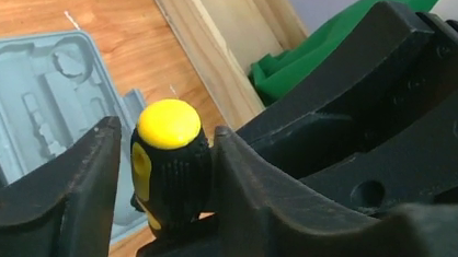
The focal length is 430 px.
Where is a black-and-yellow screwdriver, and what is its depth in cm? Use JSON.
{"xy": [172, 163], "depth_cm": 11.9}
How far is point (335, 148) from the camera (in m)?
0.15
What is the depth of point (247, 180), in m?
0.09
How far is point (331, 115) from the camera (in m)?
0.15
